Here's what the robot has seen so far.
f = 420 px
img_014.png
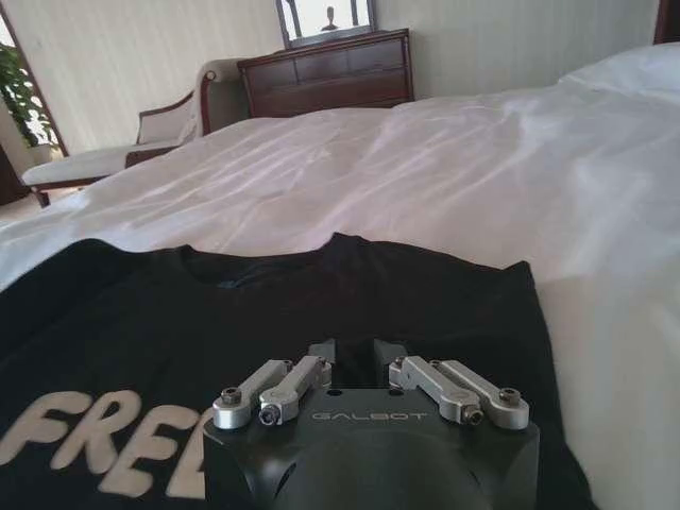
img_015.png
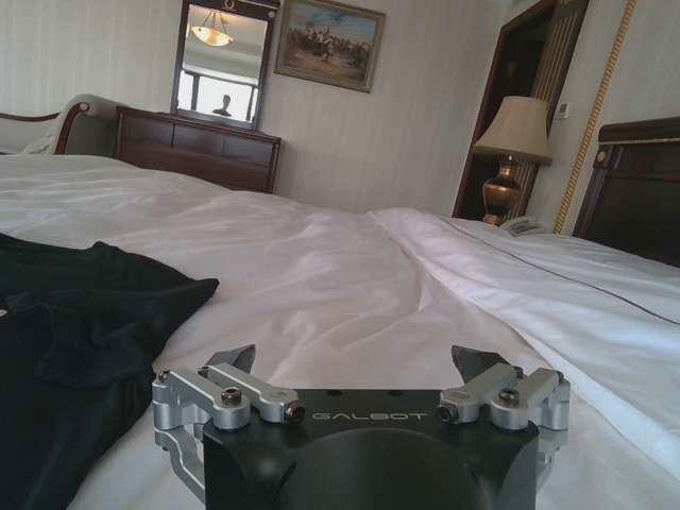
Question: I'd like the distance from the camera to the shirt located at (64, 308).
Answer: 0.342 m

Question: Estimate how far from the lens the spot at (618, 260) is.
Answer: 1.258 m

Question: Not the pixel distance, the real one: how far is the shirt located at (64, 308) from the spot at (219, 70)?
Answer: 3.390 m

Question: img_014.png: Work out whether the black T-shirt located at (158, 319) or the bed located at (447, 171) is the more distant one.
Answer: the bed

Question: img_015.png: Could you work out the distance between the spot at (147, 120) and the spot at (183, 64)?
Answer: 0.656 m

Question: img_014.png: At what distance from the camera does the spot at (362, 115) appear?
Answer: 1.184 m

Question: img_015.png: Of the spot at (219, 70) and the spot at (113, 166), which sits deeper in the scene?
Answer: the spot at (219, 70)

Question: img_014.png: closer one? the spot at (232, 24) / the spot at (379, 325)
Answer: the spot at (379, 325)

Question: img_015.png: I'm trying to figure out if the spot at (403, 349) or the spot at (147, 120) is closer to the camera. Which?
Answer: the spot at (403, 349)

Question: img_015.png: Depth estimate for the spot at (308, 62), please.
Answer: 3.335 m

